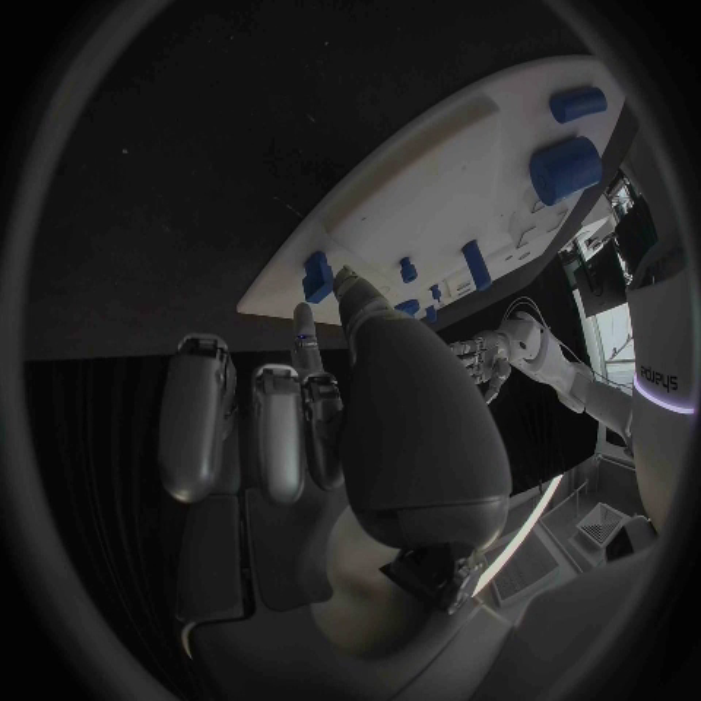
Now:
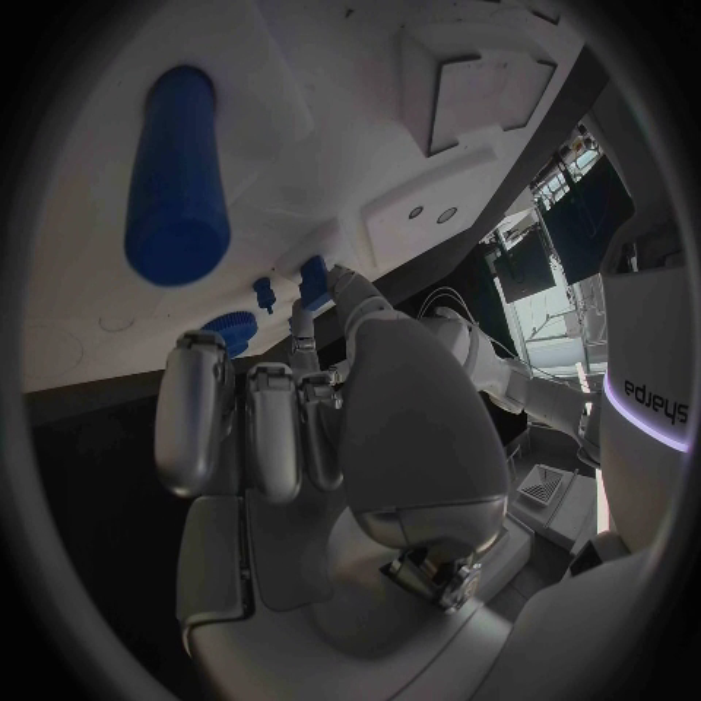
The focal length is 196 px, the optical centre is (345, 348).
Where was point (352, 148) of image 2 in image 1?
[489, 241]
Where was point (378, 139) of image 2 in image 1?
[498, 237]
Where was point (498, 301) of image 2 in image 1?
[576, 314]
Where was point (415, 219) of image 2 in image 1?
[507, 260]
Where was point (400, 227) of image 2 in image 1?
[500, 263]
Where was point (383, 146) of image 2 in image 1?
[499, 239]
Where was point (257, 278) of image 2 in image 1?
[435, 283]
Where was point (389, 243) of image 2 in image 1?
[492, 270]
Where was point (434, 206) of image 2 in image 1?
[517, 253]
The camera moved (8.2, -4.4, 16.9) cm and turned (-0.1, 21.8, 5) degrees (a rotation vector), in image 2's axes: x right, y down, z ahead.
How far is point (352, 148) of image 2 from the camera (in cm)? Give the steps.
Match in image 1: (489, 241)
Lens distortion: too large to triangulate
Estimated depth ≈ 7.2 cm
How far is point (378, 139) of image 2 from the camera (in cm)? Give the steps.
Match in image 1: (498, 237)
Lens distortion: too large to triangulate
Estimated depth ≈ 7.2 cm
